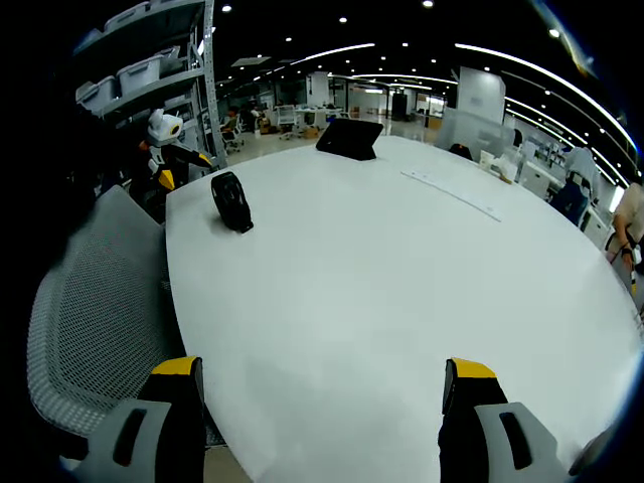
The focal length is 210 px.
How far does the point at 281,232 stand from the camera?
32.1cm

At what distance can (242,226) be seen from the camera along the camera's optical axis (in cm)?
32.8

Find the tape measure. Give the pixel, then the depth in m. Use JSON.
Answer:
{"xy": [232, 200], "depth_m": 0.314}

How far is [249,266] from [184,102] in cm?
232.5

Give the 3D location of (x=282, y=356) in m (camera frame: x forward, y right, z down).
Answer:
(0.181, -0.039, 0.095)

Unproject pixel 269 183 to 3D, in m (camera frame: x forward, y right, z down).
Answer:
(0.464, -0.127, -0.166)

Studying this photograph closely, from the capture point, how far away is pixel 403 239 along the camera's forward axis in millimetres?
302

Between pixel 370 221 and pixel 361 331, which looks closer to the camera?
pixel 361 331

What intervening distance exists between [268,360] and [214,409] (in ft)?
0.241

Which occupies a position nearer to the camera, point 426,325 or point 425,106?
point 426,325

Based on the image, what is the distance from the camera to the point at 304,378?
0.541 feet

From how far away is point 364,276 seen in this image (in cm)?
25.3

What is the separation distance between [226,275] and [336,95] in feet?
20.864

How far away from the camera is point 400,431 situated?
12.3 cm

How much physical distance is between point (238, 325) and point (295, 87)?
6.696 metres

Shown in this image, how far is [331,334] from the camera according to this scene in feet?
0.649

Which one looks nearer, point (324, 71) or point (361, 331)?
point (361, 331)

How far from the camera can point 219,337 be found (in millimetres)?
193

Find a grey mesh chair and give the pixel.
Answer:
(96, 311)
